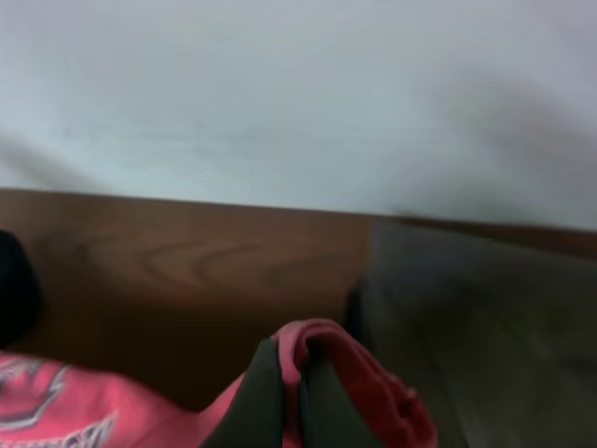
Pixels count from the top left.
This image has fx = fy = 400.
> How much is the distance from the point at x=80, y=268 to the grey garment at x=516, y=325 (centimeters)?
Measured point to point, the point at x=80, y=268 and the grey garment at x=516, y=325 are 56.9 cm apart.
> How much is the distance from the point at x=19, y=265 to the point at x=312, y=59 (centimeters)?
Measured point to point, the point at x=19, y=265 and the point at x=312, y=59 are 55.1 cm apart.
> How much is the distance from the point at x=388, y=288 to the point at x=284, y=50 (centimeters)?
Measured point to point, the point at x=388, y=288 and the point at x=284, y=50 are 24.2 cm apart.
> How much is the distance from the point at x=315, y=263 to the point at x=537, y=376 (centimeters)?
Measured point to point, the point at x=315, y=263 and the point at x=537, y=376 are 27.1 cm apart.
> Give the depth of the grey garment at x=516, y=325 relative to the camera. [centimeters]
Looking through the camera, the grey garment at x=516, y=325 is about 35.3 cm away.
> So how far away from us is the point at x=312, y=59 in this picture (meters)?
The z-distance from the camera to the point at x=312, y=59 is 0.362 m.
